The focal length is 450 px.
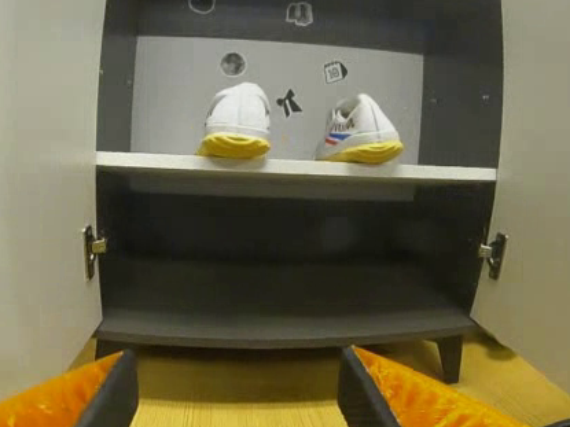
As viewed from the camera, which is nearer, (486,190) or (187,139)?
(486,190)

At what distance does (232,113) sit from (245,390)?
0.374m

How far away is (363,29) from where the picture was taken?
64.3 cm

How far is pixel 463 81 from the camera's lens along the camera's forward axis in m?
0.537

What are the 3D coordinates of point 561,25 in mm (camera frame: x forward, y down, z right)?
(327, -195, 274)

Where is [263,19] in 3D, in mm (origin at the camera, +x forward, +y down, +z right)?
(623, -342, -31)

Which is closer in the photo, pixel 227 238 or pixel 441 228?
pixel 441 228

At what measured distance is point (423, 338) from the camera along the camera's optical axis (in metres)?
0.461

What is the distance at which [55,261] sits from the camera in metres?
0.321

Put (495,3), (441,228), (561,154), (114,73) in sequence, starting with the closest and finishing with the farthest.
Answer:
(561,154) → (495,3) → (114,73) → (441,228)

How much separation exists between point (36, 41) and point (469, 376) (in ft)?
2.118

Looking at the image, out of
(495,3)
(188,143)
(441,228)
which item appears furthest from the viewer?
(188,143)

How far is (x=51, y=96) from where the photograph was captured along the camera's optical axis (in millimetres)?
291

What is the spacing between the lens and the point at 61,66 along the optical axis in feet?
0.987

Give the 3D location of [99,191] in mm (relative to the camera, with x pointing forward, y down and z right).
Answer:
(440, -24, -198)

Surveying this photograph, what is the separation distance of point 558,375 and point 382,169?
0.980 ft

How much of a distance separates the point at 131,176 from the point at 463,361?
58.4 centimetres

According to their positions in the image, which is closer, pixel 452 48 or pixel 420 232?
pixel 452 48

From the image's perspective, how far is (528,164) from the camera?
406mm

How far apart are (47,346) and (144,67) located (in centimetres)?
51.1

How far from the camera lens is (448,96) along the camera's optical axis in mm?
582

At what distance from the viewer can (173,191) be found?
0.651 m

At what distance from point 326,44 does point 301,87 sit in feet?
0.292
